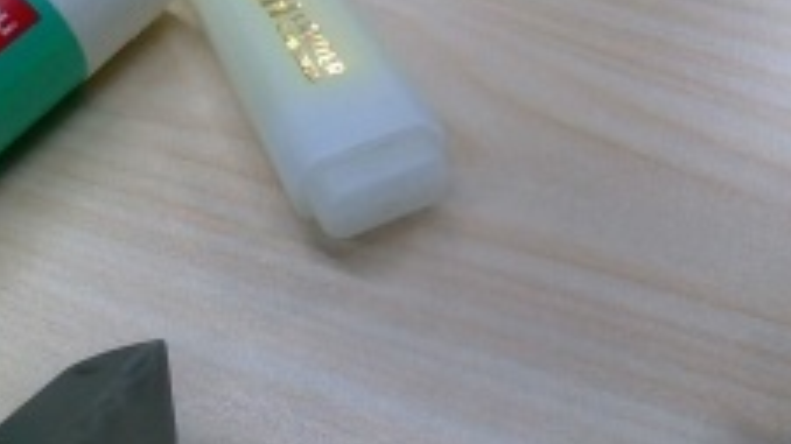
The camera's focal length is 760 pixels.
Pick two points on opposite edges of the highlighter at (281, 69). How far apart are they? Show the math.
True size ≈ 2.3 cm
Endpoints: (238, 92), (362, 28)
Size in the image = √((362 - 238)² + (92 - 28)²) = 140 px
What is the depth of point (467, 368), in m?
0.11
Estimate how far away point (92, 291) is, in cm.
11.8
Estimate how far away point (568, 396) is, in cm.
10.9
